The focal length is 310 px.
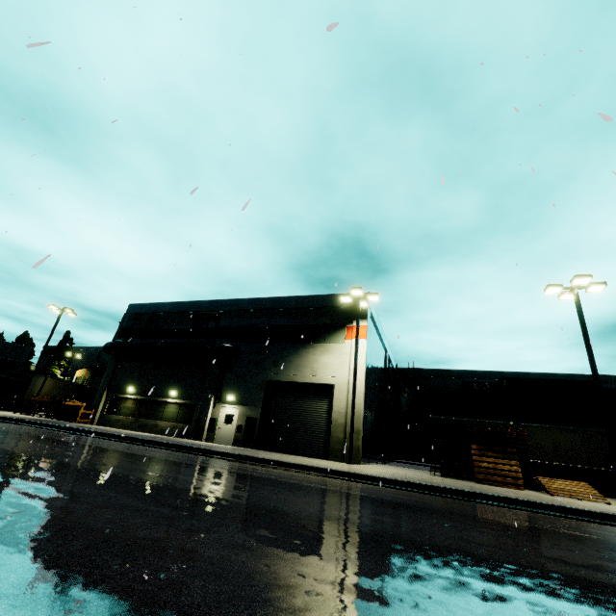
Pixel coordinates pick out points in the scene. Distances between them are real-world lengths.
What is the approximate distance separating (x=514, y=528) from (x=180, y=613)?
7.52m

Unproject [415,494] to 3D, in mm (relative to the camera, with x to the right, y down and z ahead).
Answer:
(3577, 6207, 10266)

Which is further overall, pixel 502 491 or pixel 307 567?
pixel 502 491

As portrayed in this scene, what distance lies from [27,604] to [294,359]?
19714 mm

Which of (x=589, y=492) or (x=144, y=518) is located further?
(x=589, y=492)

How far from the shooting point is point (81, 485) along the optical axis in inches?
224

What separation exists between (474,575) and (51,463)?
29.9ft

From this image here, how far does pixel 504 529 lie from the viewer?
257 inches

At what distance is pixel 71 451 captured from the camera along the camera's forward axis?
32.6 feet

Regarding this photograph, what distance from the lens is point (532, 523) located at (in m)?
7.71

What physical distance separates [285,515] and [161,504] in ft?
6.86

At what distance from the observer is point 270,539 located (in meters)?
4.09

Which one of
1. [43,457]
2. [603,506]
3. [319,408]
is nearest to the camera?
[43,457]

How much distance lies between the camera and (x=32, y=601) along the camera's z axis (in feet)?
7.17

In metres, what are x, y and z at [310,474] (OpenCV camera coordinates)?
(0.09, 6.47, 12.01)

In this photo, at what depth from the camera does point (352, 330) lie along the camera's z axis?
20953 millimetres

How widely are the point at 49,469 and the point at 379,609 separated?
761 centimetres

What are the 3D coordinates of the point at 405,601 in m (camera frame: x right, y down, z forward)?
(0.91, 2.74, 2.88)

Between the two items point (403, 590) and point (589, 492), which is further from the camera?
point (589, 492)

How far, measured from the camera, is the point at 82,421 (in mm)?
24859

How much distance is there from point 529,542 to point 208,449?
40.8ft

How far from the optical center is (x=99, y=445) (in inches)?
513

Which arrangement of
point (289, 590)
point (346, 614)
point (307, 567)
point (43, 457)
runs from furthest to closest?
point (43, 457) > point (307, 567) > point (289, 590) > point (346, 614)
